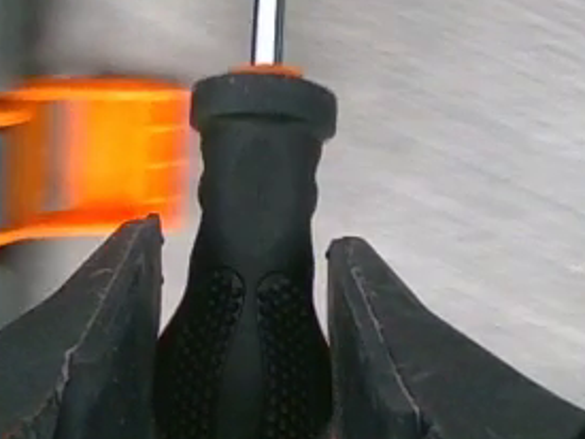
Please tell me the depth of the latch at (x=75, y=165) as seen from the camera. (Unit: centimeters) 22.0 centimeters
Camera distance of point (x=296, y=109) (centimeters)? 14.0 centimeters
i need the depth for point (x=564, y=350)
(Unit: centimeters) 24.4 centimeters
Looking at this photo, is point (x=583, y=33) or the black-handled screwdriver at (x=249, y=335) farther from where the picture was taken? Point (x=583, y=33)
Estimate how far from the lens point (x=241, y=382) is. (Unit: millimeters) 126 millimeters
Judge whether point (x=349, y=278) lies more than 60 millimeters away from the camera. Yes
